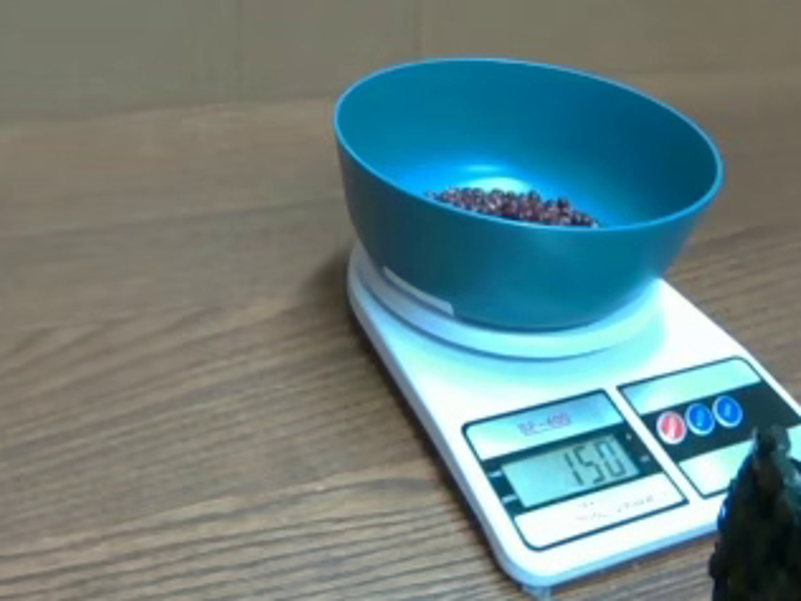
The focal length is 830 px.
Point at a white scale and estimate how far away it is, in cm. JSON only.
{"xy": [589, 422], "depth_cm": 32.3}
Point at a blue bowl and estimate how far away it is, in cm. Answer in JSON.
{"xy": [493, 122], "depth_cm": 44.0}
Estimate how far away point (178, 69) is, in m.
0.611
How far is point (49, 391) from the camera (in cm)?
35.1
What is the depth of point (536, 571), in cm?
27.2
